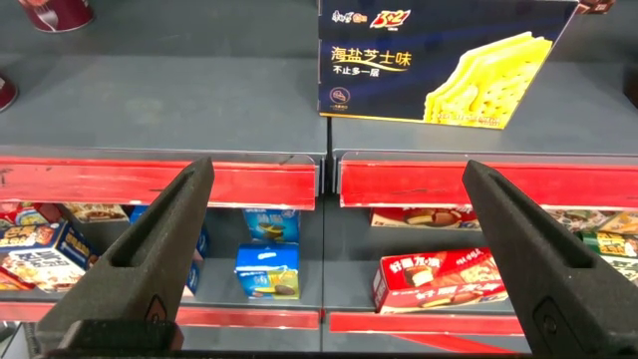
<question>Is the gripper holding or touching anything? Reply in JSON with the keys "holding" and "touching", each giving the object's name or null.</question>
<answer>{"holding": null, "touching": null}</answer>
<question>Range to the dark blue cracker box at pixel (438,60)? (in centimeters) No need to be exact.</question>
<answer>23 centimetres.</answer>
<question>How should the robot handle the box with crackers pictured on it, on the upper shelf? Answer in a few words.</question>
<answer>Grip gently, without crushing it.</answer>
<question>How much farther from the camera is the surface at (260,257) than the surface at (338,136)? (in centimeters) No need to be exact.</question>
<answer>24 centimetres.</answer>
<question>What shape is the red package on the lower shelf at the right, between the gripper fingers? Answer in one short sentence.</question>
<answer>It is a rectangular box.</answer>
